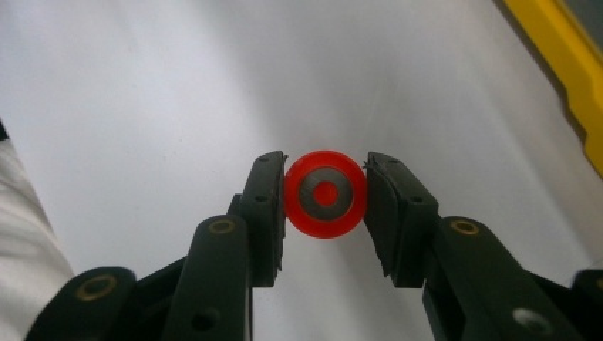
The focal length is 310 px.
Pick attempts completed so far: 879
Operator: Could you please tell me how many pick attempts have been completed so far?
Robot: 879 pick attempts
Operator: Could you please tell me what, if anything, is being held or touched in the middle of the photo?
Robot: A round red object with a grey ring on its face is between the jaws.
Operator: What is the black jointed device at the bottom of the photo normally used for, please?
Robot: Grasping and holding objects
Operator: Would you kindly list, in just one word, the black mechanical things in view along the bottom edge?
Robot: Gripper
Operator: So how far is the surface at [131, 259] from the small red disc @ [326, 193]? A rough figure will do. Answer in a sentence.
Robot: The distance separating the surface at [131, 259] and the small red disc @ [326, 193] is roughly 133 millimeters.
